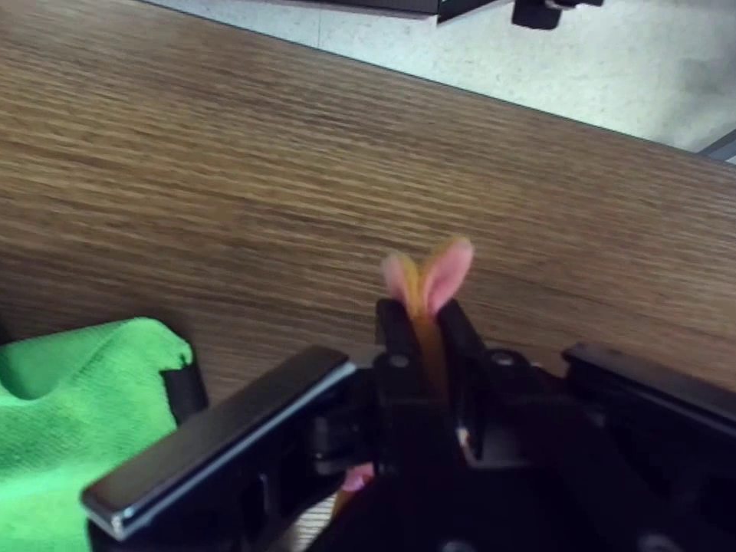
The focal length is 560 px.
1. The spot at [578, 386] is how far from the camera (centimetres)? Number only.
12.7
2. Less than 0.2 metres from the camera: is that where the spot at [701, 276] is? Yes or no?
no
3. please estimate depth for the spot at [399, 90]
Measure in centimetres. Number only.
23.8
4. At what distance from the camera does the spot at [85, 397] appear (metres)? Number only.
0.232
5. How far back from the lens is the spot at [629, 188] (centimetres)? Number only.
27.3
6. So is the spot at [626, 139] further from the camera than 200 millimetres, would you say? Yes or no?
yes
